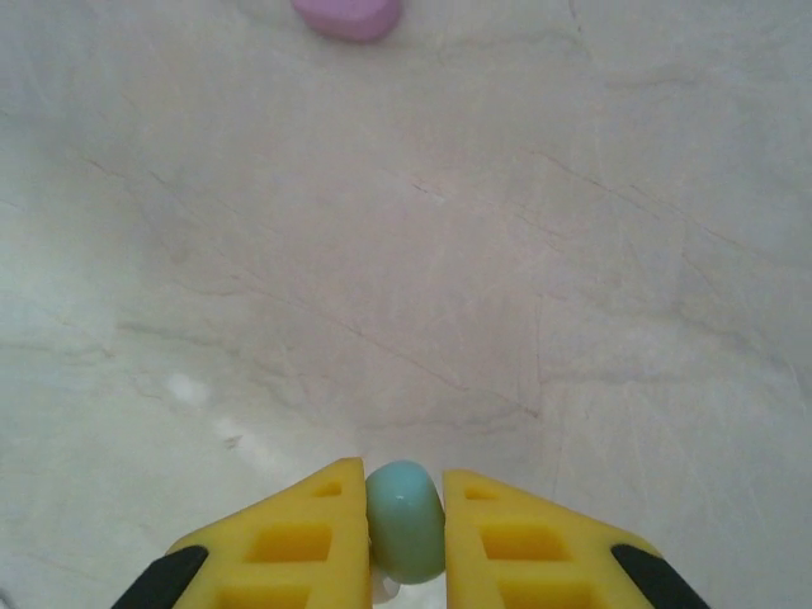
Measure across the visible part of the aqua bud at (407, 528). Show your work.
Real size ≈ 2.0 cm
Edge pixels: (397, 461), (416, 583)
Size in pixels = √((416 − 397)² + (583 − 461)²) = 123 px
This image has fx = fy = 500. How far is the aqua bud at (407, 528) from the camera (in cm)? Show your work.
Distance from the camera = focal length × real size / size in pixels = 500 × 2.0 / 123 = 8.1 cm
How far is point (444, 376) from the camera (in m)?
0.249
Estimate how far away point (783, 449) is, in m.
0.221
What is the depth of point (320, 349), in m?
0.261
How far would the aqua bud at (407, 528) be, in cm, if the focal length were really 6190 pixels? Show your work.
Distance from the camera = focal length × real size / size in pixels = 6190 × 2.0 / 123 = 100.7 cm
